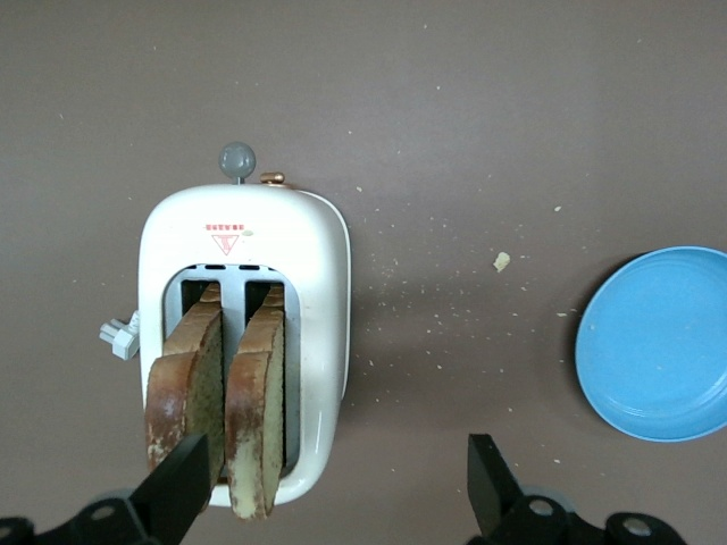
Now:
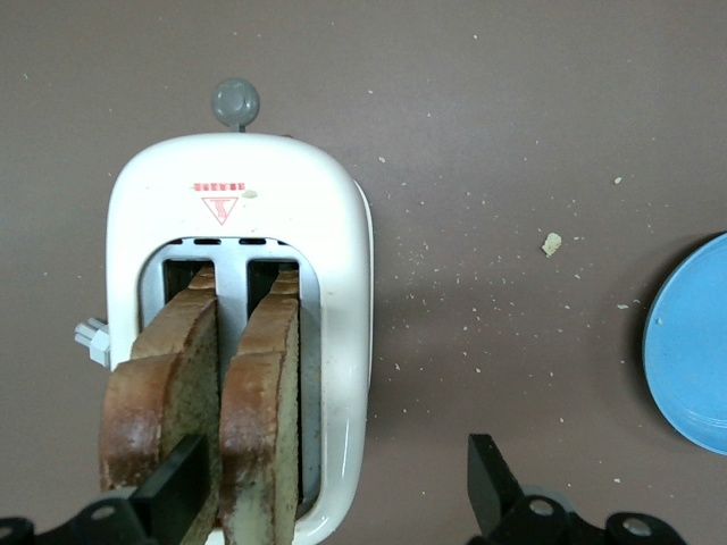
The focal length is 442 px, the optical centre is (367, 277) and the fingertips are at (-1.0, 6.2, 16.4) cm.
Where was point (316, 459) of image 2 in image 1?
[296, 432]
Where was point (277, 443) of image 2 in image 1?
[264, 415]
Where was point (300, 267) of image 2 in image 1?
[285, 287]
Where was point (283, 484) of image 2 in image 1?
[269, 446]
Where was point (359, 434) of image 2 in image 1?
[330, 414]
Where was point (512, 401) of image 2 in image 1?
[469, 393]
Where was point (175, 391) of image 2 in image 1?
[194, 378]
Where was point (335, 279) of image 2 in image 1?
[311, 297]
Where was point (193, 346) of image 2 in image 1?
[206, 346]
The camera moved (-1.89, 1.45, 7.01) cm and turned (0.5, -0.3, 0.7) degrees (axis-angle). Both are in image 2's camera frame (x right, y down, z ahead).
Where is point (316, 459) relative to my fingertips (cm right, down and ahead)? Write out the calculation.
Same point in image 1: (296, 432)
Lens distortion: small
Corrected for the turn = (296, 432) rotated by (-0.5, 0.3, -0.7) degrees = (300, 437)
Parallax in y = 437 - 459 = -22 px
Pixels from centre = 437 - 277 = 160 px
Depth = (focal length * move down - pixels from centre * move ahead) / parallax = (442 * 1.45 - 160 * 7.01) / (-22) = (640.9 - 1121.6) / (-22) = -480.7 / (-22) = 21.8 cm
Right of the camera = (x - centre x) * depth / focal length = (316 - 367) * 21.8 / 442 = -2.5 cm
Down from the camera = (y - centre y) * depth / focal length = (459 - 277) * 21.8 / 442 = 9.0 cm
Offset = (right, down, depth) - fingertips = (-2.5, 9.0, 21.8) - (-1.0, 6.2, 16.4) = (-1.5, 2.8, 5.4) cm
Would closing now pinch that exact spot? no
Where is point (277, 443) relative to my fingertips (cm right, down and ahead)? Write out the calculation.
Same point in image 1: (264, 415)
Lens distortion: small
Corrected for the turn = (264, 415) rotated by (-0.5, 0.3, -0.7) degrees = (268, 420)
Parallax in y = 420 - 443 = -23 px
Pixels from centre = 420 - 277 = 143 px
Depth = (focal length * move down - pixels from centre * move ahead) / parallax = (442 * 1.45 - 143 * 7.01) / (-23) = (640.9 - 1002.43) / (-23) = -361.53 / (-23) = 15.7 cm
Right of the camera = (x - centre x) * depth / focal length = (277 - 367) * 15.7 / 442 = -3.2 cm
Down from the camera = (y - centre y) * depth / focal length = (443 - 277) * 15.7 / 442 = 5.9 cm
Offset = (right, down, depth) - fingertips = (-3.2, 5.9, 15.7) - (-1.0, 6.2, 16.4) = (-2.2, -0.3, -0.7) cm
Would closing now pinch that exact spot? maybe
